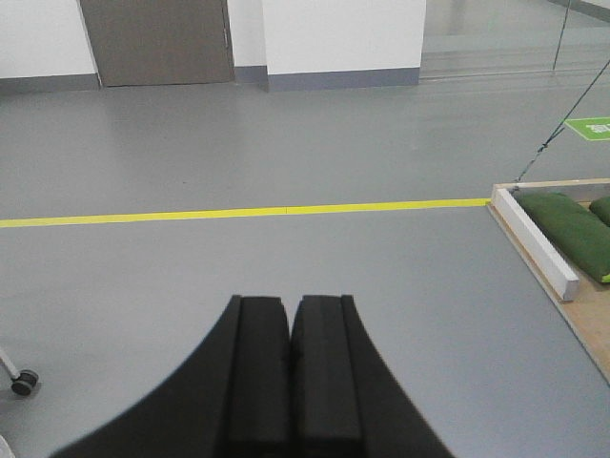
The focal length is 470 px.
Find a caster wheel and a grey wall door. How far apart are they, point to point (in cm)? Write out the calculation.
Caster wheel: at (24, 382), depth ≈ 114.2 cm
Grey wall door: at (157, 38), depth ≈ 310.3 cm
Gap across the image ≈ 154.7 cm
Depth gap = 310.3 − 114.2 = 196.1 cm
Straight-line distance = √(gap across the image² + depth gap²) = √(154.7² + 196.1²) = 249.8 cm
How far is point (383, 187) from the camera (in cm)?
193.3
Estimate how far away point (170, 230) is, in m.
1.74
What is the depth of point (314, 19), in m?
2.80
